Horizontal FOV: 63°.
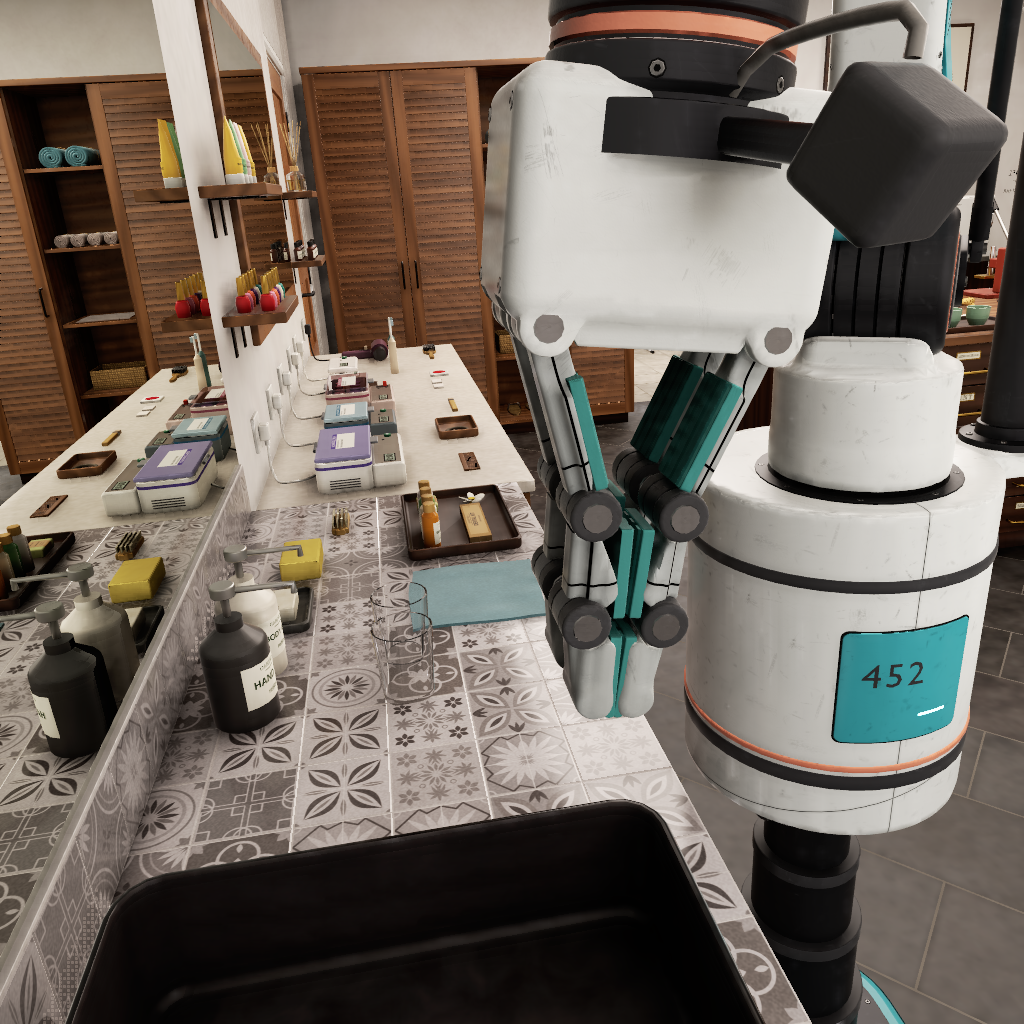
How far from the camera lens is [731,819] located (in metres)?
1.951

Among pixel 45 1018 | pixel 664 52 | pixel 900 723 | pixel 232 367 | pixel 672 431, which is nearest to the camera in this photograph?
pixel 664 52

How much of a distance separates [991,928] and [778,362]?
1.867 m

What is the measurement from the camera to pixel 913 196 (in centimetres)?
14.4

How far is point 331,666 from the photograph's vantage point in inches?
44.36

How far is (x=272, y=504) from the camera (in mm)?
1871

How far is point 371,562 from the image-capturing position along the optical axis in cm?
144.1

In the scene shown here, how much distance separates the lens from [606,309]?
8.14 inches

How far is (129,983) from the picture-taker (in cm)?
58.6

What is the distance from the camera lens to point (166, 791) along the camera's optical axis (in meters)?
0.904

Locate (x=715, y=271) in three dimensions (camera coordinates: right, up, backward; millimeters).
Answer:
(51, 60, -208)

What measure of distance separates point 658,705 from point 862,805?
161.8 cm

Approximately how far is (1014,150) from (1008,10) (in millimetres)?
6005

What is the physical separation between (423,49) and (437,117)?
24.18 inches

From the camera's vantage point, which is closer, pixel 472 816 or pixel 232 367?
pixel 472 816

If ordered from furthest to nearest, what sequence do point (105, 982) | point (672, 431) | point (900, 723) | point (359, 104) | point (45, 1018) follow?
point (359, 104) → point (900, 723) → point (45, 1018) → point (105, 982) → point (672, 431)

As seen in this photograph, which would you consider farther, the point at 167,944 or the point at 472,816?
the point at 472,816

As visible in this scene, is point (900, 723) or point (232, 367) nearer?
point (900, 723)

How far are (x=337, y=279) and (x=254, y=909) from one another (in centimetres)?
434.5

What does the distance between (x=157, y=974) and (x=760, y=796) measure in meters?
0.562

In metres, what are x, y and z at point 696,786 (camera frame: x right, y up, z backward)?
(0.459, -0.682, -2.064)

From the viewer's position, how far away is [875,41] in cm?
58.8

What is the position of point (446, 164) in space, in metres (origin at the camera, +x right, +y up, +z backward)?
(-0.355, 1.882, -4.497)
